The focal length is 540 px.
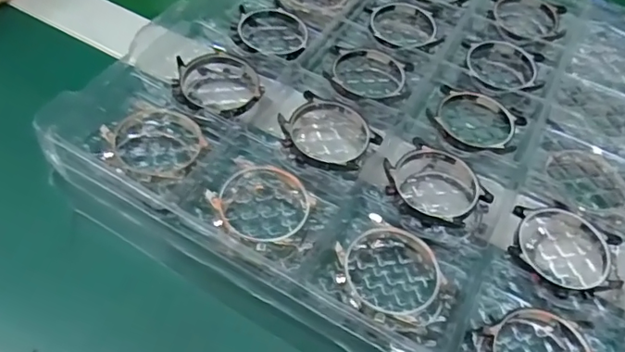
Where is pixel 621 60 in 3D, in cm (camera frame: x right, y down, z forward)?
(21.9, -8.2, 38.2)

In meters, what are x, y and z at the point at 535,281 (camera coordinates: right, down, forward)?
(0.108, 0.051, 0.263)

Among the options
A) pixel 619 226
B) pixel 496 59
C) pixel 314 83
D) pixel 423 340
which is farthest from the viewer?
pixel 496 59

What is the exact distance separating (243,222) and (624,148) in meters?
0.234

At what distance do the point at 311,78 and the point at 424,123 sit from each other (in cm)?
7.4

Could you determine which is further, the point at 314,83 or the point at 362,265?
the point at 314,83

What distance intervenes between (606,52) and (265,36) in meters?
0.243

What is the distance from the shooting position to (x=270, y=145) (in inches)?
11.99

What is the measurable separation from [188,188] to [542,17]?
29.5 cm

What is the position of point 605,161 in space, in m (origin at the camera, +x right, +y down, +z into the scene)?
(0.172, -0.008, 0.319)

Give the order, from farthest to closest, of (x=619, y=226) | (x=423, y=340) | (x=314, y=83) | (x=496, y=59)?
1. (x=496, y=59)
2. (x=314, y=83)
3. (x=619, y=226)
4. (x=423, y=340)

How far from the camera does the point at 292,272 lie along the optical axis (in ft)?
0.839

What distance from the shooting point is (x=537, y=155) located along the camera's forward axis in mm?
314

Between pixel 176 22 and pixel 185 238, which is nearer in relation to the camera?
pixel 185 238

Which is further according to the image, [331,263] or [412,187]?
[412,187]

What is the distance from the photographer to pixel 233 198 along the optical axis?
281 mm

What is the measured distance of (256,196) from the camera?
0.283 m

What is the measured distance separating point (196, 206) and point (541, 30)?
28.8cm

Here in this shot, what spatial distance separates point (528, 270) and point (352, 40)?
0.191m

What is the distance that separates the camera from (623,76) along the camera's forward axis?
0.372 m

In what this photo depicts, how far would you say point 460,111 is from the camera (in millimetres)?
338

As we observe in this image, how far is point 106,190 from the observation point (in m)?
0.266

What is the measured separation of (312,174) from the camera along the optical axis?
0.963 ft
